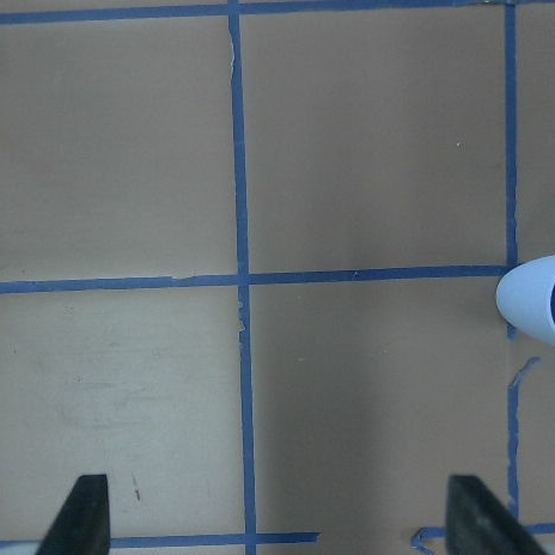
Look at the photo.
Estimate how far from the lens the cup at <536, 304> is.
Depth: 413 mm.
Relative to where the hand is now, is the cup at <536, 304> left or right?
Hmm, right.
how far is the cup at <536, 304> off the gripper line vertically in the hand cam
Target offset 17 mm up.
